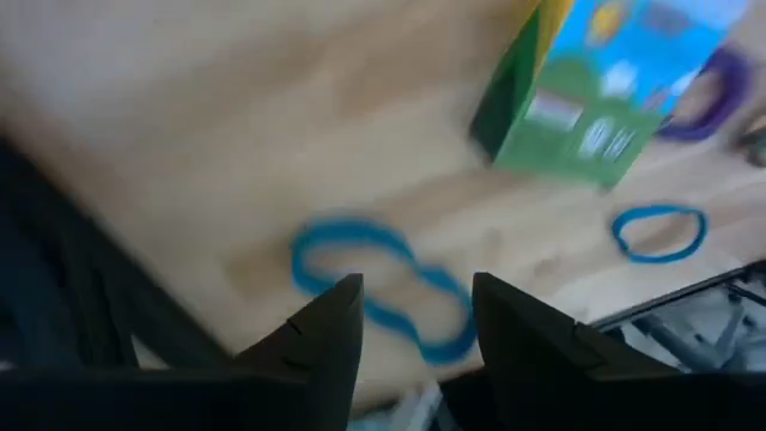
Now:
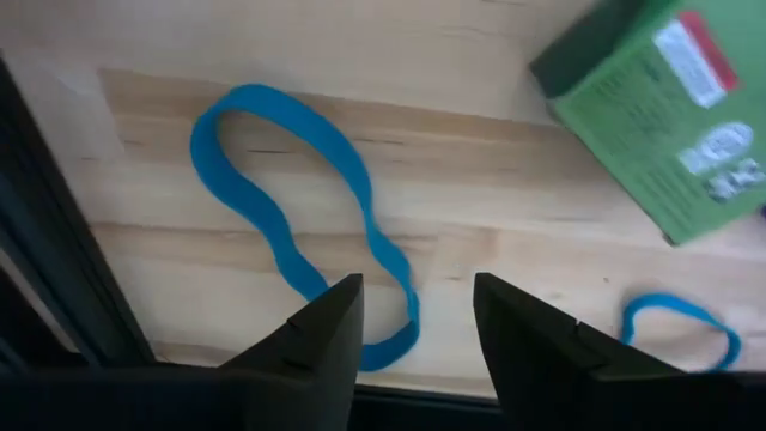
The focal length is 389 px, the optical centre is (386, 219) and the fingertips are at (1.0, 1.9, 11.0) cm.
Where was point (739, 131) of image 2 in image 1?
[602, 123]
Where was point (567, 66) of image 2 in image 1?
[490, 136]
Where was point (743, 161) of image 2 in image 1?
[616, 134]
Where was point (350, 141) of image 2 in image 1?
[389, 225]
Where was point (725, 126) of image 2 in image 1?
[593, 125]
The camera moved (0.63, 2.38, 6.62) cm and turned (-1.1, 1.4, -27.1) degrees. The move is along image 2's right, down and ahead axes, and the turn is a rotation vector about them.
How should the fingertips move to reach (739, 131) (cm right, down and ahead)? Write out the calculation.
In image 1: (602, 123)
Lens distortion: small
Corrected for the turn = (602, 123) rotated by (1.1, -1.4, 27.1) degrees = (612, 222)
Disparity in x = 612 - 739 = -127 px
Pixels from centre = 612 - 386 = 226 px
Depth = (focal length * move right - pixels from centre * move ahead) / disparity = (389 * 0.63 - 226 * 6.62) / (-127) = (245.07 - 1496.12) / (-127) = -1251.05 / (-127) = 9.9 cm
Right of the camera = (x - centre x) * depth / focal length = (739 - 386) * 9.9 / 389 = 9.0 cm
Down from the camera = (y - centre y) * depth / focal length = (131 - 219) * 9.9 / 389 = -2.2 cm
From the fingertips = (right, down, depth) - fingertips = (9.0, -2.2, 9.9) - (1.0, 1.9, 11.0) = (8.0, -4.1, -1.1) cm
Between the fingers? no
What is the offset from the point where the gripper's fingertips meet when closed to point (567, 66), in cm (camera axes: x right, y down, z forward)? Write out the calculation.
In image 1: (490, 136)
Lens distortion: small
Corrected for the turn = (490, 136) rotated by (1.1, -1.4, 27.1) degrees = (508, 183)
Disparity in y = 183 - 66 = 117 px
Pixels from centre = 183 - 219 = -36 px
Depth = (focal length * move down - pixels from centre * move ahead) / disparity = (389 * 2.38 - (-36) * 6.62) / 117 = (925.82 - (-238.32)) / 117 = 1164.14 / 117 = 9.9 cm
Right of the camera = (x - centre x) * depth / focal length = (567 - 386) * 9.9 / 389 = 4.6 cm
Down from the camera = (y - centre y) * depth / focal length = (66 - 219) * 9.9 / 389 = -3.9 cm
From the fingertips = (right, down, depth) - fingertips = (4.6, -3.9, 9.9) - (1.0, 1.9, 11.0) = (3.6, -5.8, -1.1) cm
Between the fingers? no
